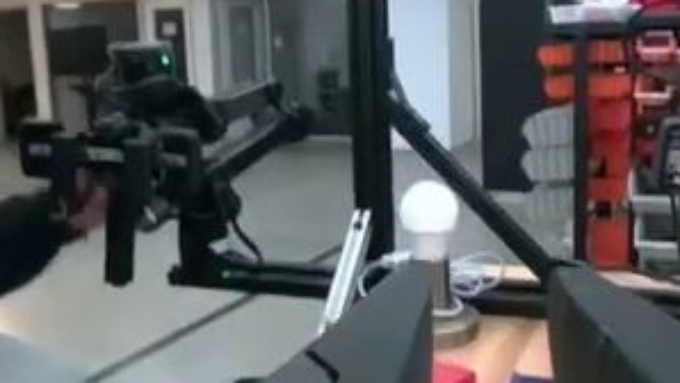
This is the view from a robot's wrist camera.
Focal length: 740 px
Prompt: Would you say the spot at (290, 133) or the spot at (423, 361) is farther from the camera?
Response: the spot at (290, 133)

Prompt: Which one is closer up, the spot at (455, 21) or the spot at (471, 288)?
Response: the spot at (471, 288)

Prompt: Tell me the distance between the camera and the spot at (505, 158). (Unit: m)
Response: 4.51 metres

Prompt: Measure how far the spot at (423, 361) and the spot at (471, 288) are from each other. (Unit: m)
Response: 0.71 metres

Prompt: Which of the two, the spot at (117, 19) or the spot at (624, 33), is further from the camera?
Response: the spot at (117, 19)

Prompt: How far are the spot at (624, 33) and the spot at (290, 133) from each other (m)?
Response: 1.76 metres

